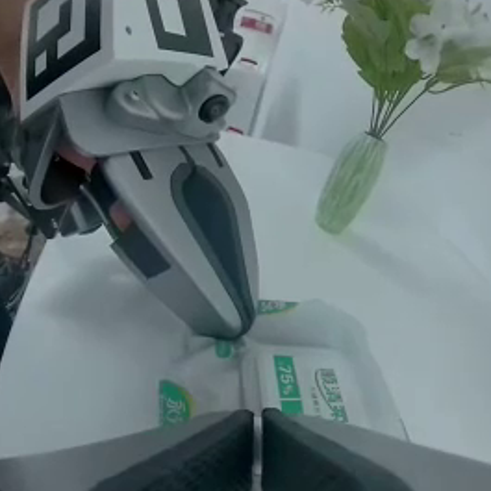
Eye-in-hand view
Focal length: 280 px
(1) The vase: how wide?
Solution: About 5.6 cm.
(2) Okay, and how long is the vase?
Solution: About 13.4 cm.
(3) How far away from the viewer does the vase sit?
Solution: About 32.3 cm.
